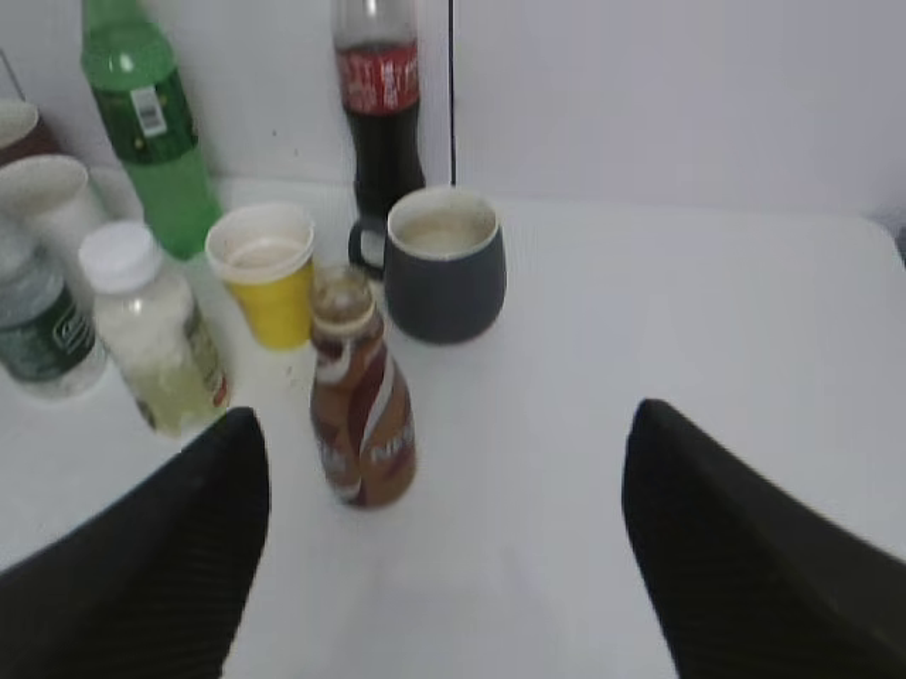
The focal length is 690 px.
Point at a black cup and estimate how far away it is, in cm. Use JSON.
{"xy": [445, 260], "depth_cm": 43.9}
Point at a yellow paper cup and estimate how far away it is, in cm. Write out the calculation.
Location: (259, 248)
Opposite edges: (259, 205), (259, 343)
Apparent span = 343 − 205 = 138 px
Physical span ≈ 9.6 cm
Distance from the camera = focal length × physical span / apparent span = 690 × 9.6 / 138 = 48.0 cm
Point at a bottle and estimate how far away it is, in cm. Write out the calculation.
Location: (128, 55)
Opposite edges: (111, 138), (189, 109)
Apparent span = √((189 − 111)² + (138 − 109)²) = 83 px
Physical span ≈ 5.7 cm
Distance from the camera = focal length × physical span / apparent span = 690 × 5.7 / 83 = 47.4 cm
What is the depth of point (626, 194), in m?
0.594
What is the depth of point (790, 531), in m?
0.080
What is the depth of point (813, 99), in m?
0.512
